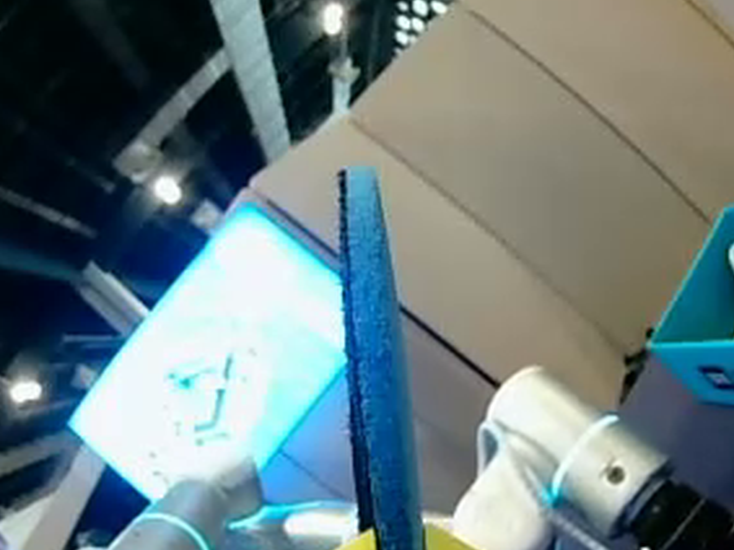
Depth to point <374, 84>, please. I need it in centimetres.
244
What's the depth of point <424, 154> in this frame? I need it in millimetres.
2420
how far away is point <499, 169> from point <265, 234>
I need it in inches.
44
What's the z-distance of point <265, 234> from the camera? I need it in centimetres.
191
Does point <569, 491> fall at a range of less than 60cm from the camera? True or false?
True.
